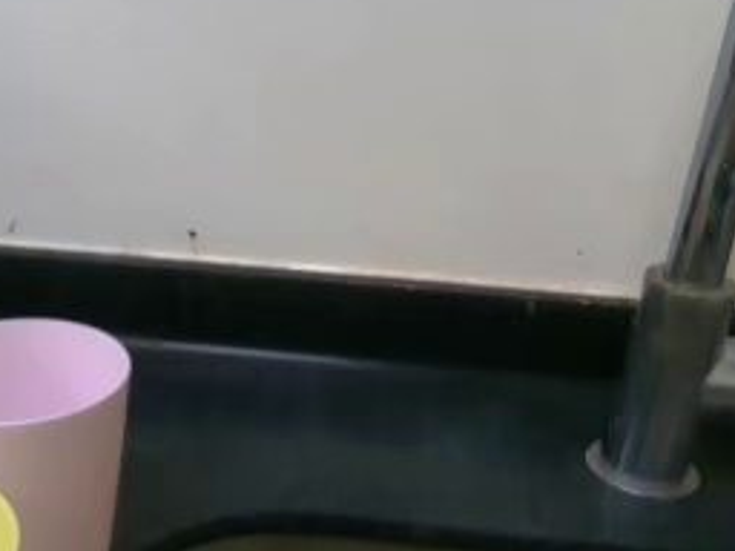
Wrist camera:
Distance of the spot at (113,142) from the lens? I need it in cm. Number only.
48.2
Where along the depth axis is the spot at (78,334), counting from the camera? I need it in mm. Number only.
330
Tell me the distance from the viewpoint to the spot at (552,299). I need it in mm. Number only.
488
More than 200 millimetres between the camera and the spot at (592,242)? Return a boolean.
True
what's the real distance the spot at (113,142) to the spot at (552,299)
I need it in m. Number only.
0.238
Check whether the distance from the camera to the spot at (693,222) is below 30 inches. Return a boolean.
True
